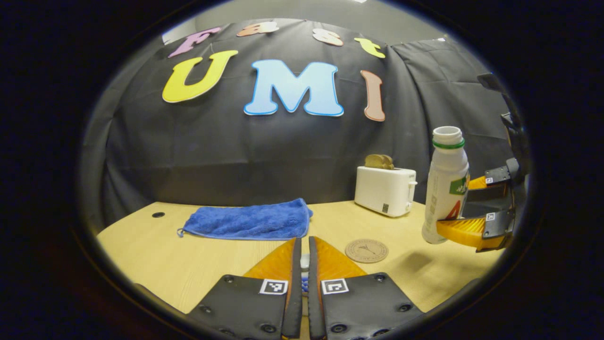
Query: How far into the scene is the spot at x=429, y=146, counting from the camera? Tell me briefly.
Result: 759 mm from the camera.
Query: Pick the farther one: the round cork coaster at x=366, y=250 or the small white knob at x=305, y=261. Tell me briefly.
Result: That's the round cork coaster.
Query: What's the depth of the white toaster at x=384, y=190 in this frame? Tell me briefly.
Result: 482 mm from the camera.
Query: Based on this photo, what's the distance between the blue towel at x=250, y=219 and the small white knob at x=305, y=261? Tell me briefly.
Result: Straight line: 337 mm.
Query: In terms of distance to the camera, which is greater: the blue towel at x=250, y=219 or the spot at x=403, y=166? Tell me briefly.
Result: I'd go with the spot at x=403, y=166.
Query: Is the spot at x=297, y=254 nearer to the point the photo was taken from than the spot at x=292, y=149? Answer yes or no.
Result: Yes
Query: Work out whether the spot at x=423, y=162 or the spot at x=205, y=267 is the more distant one. Tell me briefly.
Result: It's the spot at x=423, y=162.
Query: Tell me the distance from the viewpoint to the spot at x=308, y=195. Tell me briefly.
Result: I'd estimate 641 mm.
